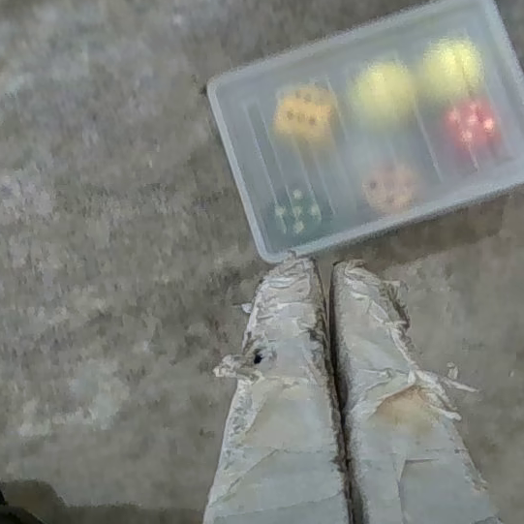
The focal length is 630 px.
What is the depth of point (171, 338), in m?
0.64
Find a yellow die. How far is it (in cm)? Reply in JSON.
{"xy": [304, 114], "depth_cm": 60.0}
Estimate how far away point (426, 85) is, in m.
0.59
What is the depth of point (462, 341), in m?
0.62
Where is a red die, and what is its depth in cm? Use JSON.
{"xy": [473, 127], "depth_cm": 58.3}
